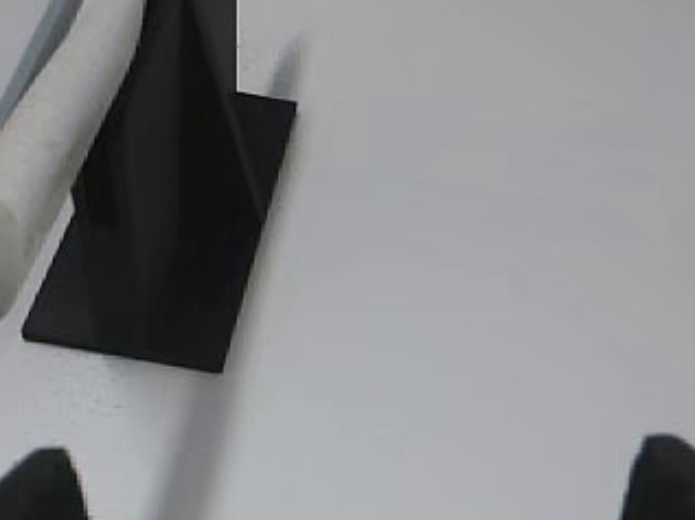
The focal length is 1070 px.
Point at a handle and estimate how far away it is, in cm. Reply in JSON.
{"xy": [5, 216], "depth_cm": 25.9}
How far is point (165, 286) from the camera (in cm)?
42.1
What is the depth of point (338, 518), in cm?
37.9
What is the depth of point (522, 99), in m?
0.529
